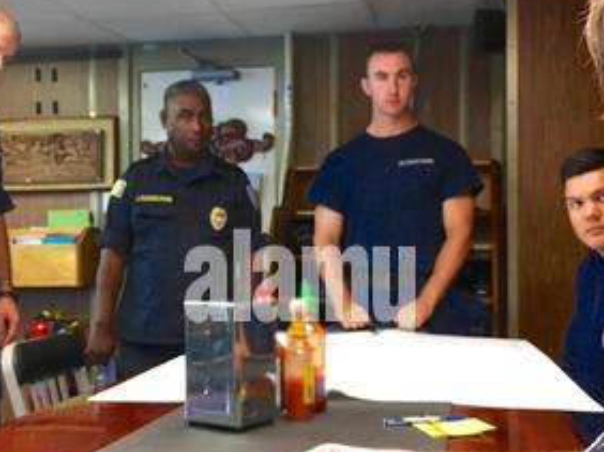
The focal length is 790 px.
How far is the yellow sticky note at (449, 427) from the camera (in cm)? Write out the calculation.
Edges: (419, 431), (494, 425)
Actual span ≈ 12.2 cm
Span in pixels = √((494 − 419)² + (431 − 425)²) = 75 px
Depth = focal length × actual span / span in pixels = 790 × 12.2 / 75 = 128.5 cm
